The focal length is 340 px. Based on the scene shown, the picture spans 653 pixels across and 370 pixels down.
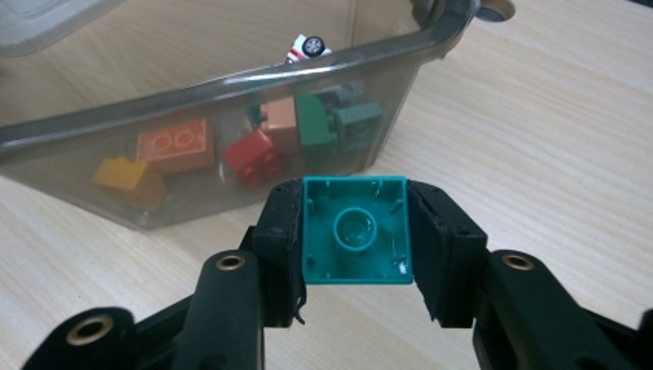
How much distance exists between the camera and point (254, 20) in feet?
1.095

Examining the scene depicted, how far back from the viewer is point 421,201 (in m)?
0.088

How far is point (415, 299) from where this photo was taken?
8.29 inches

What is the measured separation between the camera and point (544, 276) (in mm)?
63

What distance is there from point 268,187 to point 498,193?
165mm

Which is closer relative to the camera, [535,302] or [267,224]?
[535,302]

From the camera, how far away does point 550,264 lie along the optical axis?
0.720 ft

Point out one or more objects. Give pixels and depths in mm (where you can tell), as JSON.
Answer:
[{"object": "clear bin", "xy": [231, 85]}, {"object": "teal brick", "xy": [354, 230], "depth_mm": 97}, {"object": "small wheeled toy", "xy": [308, 47], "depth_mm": 245}]

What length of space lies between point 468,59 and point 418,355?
0.837 ft

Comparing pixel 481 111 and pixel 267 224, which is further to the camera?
pixel 481 111

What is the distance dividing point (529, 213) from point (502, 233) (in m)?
0.027

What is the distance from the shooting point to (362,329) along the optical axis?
0.667 feet

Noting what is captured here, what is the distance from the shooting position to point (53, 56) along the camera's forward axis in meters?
0.315

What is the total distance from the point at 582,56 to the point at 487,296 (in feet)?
1.135

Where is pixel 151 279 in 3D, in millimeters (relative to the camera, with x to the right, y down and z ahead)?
(-114, 62, 218)

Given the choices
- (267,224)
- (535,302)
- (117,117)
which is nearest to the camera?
(535,302)

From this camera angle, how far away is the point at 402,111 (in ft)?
0.918

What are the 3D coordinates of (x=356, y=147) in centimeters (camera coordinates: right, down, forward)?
(2.0, -2.4, 21.4)
